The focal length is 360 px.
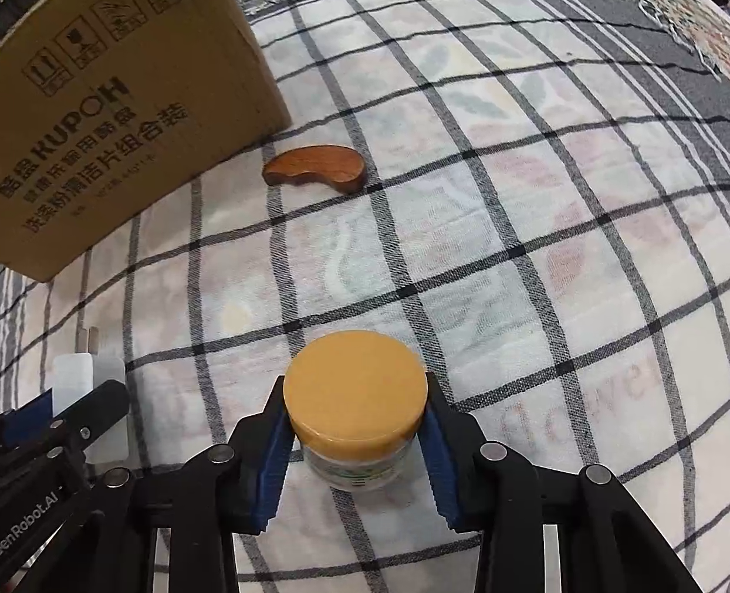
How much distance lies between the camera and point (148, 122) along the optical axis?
14.5 cm

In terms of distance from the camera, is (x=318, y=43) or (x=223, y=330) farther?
(x=318, y=43)

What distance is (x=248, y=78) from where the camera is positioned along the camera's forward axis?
5.97 inches

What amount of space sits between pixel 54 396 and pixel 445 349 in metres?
0.199

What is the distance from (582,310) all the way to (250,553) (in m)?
0.188

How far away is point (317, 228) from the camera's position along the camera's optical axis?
0.173m

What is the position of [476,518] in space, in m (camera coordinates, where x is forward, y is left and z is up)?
(0.063, -0.024, -0.047)

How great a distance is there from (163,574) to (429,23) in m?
0.403

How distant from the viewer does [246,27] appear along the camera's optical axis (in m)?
0.127

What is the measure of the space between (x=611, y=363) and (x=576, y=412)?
2.7cm

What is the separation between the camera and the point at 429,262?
15.9 cm

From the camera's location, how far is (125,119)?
0.135 m

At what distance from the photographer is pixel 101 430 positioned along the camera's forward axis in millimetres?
118

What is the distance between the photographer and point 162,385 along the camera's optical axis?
16.3cm

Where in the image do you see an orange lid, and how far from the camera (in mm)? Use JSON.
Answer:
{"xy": [356, 398], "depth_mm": 94}

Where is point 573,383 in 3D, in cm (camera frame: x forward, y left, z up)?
(13.2, -8.9, -3.7)

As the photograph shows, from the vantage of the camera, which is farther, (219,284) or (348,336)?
(219,284)

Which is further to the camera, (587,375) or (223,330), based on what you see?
(223,330)
